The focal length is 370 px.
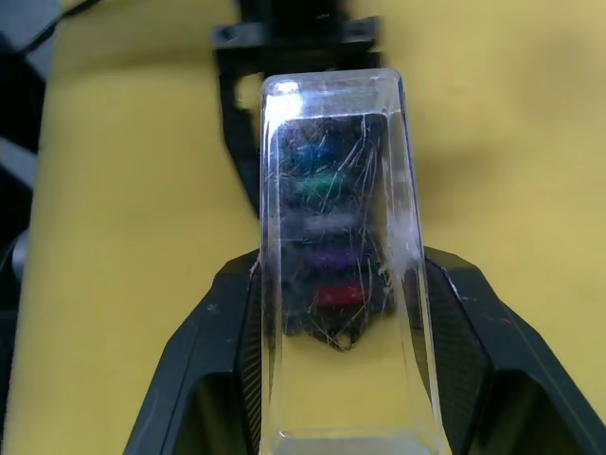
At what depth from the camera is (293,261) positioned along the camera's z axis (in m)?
0.091

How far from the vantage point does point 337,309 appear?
88 mm

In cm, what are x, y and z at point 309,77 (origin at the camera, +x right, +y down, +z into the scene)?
(0.2, -4.2, 10.3)

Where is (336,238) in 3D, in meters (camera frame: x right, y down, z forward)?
(0.008, 0.003, 0.092)

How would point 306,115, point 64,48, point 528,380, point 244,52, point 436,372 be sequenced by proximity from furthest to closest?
point 64,48 → point 244,52 → point 306,115 → point 436,372 → point 528,380

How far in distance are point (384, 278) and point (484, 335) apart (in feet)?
0.099

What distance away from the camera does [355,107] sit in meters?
0.100

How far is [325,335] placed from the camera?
0.293 feet

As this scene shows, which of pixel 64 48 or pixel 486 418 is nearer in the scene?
pixel 486 418

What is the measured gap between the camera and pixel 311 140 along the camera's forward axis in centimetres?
9.9

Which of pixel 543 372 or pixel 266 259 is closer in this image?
pixel 543 372

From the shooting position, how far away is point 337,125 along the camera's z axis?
0.099 metres

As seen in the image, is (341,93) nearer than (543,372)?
No

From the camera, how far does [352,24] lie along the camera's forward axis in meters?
0.152

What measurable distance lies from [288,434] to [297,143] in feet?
0.236

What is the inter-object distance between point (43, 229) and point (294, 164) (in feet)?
0.589

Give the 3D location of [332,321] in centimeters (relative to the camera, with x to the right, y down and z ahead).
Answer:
(0.7, 2.3, 8.8)

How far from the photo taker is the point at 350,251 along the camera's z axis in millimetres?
91

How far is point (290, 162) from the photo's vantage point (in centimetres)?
9.8

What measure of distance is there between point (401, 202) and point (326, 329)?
37mm

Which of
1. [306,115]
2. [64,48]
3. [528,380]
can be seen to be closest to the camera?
[528,380]

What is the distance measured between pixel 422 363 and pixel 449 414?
0.013m

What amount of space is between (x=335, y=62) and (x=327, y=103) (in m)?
0.081
